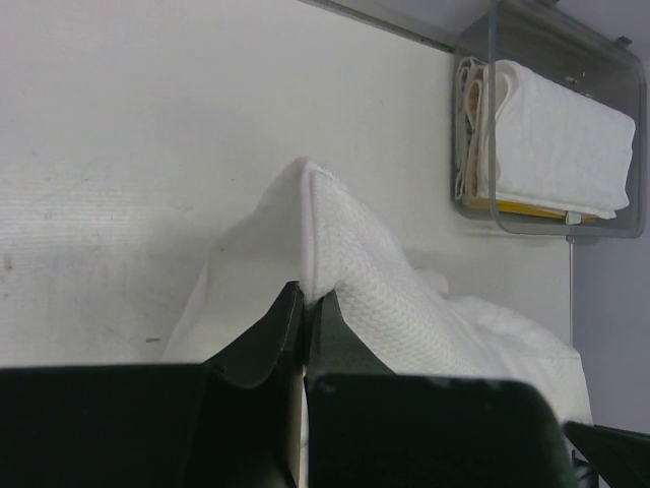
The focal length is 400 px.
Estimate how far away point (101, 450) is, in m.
0.029
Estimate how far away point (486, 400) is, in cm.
3.1
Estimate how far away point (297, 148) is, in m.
0.432
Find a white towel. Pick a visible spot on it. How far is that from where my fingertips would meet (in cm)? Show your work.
Where the fingertips would meet: at (309, 294), depth ≈ 14.9 cm
White towel: at (563, 142), depth ≈ 58.9 cm
Ahead = object depth - fingertip depth = 58.9 - 14.9 = 44.0 cm
Right of the fingertips ≈ 36.3 cm
Down from the fingertips ≈ -17.4 cm
Total distance = √(ahead² + right² + down²) = √(44.0² + 36.3² + (-17.4)²) = 59.6 cm
